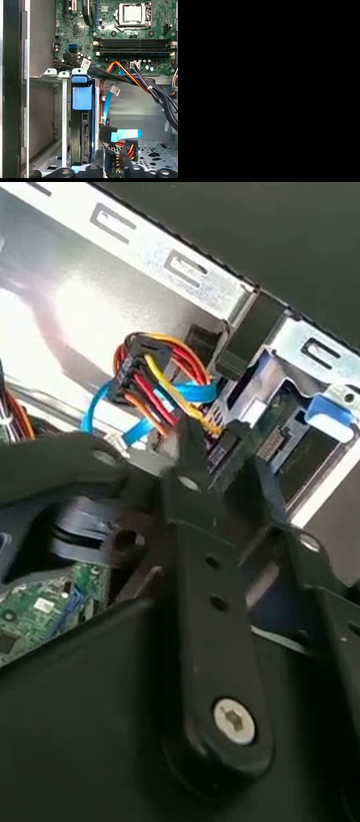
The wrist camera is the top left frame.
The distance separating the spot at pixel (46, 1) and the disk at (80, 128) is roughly 23.9 centimeters.
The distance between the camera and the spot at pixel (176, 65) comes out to 31.0 centimeters.
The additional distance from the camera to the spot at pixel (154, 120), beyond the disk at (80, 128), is 13.6 centimeters.
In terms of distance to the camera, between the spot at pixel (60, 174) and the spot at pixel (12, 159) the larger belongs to the spot at pixel (12, 159).
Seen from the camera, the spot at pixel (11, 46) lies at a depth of 18.3 centimeters.
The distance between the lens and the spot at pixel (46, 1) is 30.0 centimeters.
